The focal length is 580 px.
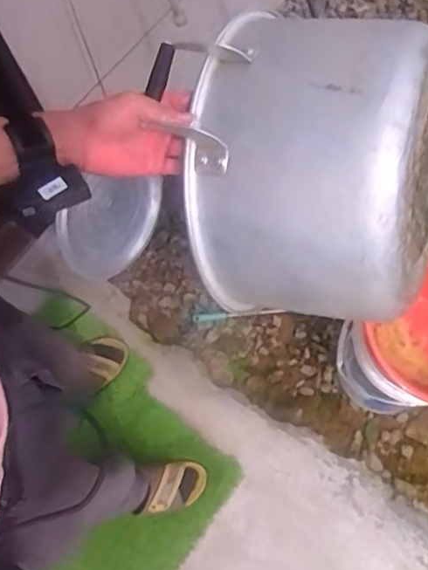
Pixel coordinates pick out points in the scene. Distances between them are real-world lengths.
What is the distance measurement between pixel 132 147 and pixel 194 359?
35.48 inches

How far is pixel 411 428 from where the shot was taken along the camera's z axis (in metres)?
1.479

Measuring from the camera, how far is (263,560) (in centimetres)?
129.8

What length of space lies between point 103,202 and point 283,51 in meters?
0.914

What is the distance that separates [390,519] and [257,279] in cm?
95.6

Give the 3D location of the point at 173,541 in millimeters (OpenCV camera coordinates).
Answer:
(-86, 572, 1307)

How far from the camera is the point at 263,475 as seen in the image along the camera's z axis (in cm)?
133.8

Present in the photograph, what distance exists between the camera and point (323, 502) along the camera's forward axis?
132.0cm

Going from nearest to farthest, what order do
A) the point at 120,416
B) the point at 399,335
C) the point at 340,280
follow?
the point at 340,280
the point at 399,335
the point at 120,416

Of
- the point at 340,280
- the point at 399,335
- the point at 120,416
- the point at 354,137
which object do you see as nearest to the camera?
the point at 354,137

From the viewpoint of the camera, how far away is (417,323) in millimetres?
1332

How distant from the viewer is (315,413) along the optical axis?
4.815 ft

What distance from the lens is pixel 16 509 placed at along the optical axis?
0.498 metres

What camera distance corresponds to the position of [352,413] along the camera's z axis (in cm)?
150.0

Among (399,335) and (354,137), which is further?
(399,335)

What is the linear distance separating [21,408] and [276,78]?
1.297ft

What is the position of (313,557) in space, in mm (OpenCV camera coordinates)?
(226, 614, 1296)

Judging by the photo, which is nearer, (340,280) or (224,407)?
(340,280)

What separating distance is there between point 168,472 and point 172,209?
669mm

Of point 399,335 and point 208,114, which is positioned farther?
point 399,335

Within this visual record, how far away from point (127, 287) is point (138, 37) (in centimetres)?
63.1

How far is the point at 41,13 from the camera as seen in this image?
3.243 feet

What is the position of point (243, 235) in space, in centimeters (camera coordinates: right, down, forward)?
(3.2, -5.2, 60.5)
